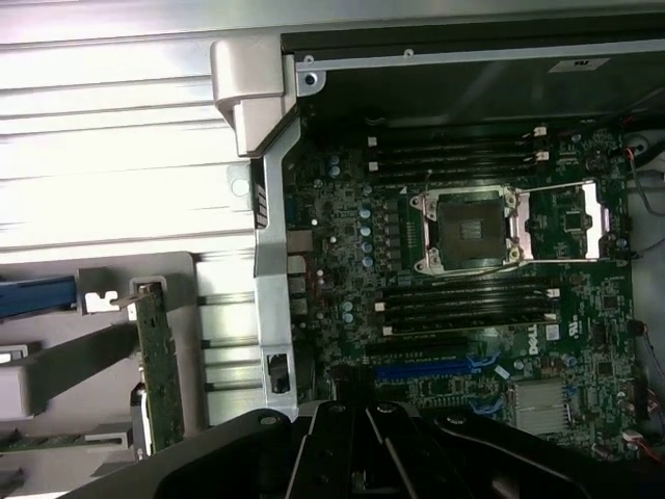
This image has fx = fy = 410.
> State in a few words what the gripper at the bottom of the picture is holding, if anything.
Nothing clearly visible
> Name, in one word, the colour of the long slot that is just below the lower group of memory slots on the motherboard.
Blue
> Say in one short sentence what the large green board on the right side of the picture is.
It is a computer motherboard.
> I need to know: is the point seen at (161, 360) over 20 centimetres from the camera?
Yep
